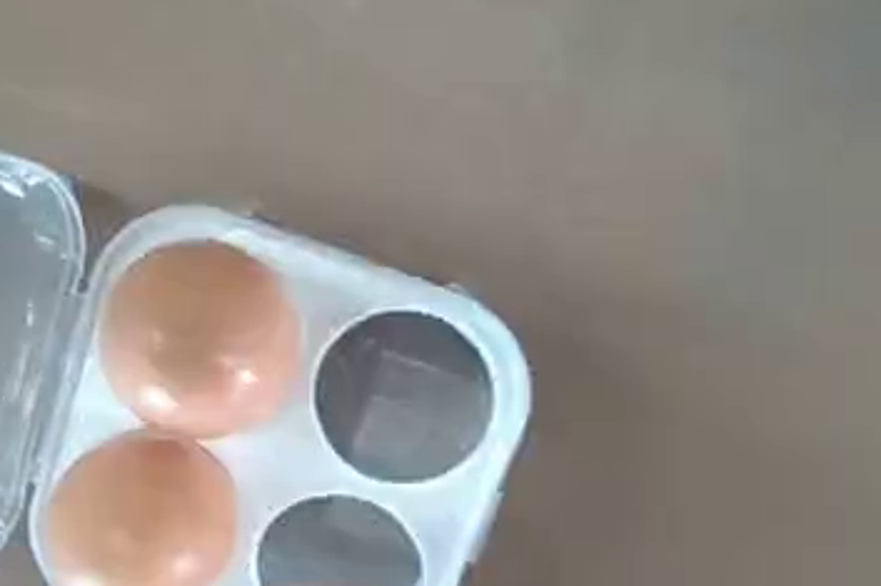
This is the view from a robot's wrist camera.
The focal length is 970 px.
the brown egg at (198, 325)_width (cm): 4.2
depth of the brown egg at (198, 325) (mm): 195
